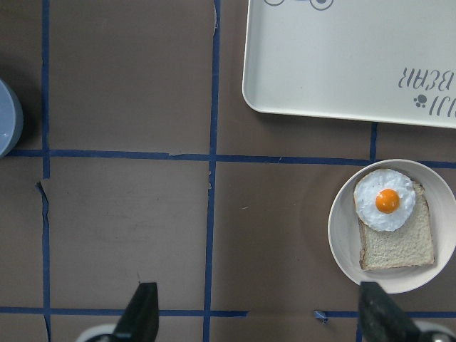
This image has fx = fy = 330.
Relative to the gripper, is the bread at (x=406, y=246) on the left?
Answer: No
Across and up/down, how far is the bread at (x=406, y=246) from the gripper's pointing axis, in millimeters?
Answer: Right: 252 mm, then down: 88 mm
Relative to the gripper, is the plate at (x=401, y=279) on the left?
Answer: No
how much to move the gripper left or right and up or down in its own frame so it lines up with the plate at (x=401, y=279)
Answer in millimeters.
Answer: Right: 248 mm, then down: 142 mm
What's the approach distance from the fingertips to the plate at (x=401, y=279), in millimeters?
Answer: Approx. 326 mm
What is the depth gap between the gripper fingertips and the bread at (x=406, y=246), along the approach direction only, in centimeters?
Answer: Approx. 32.5 cm
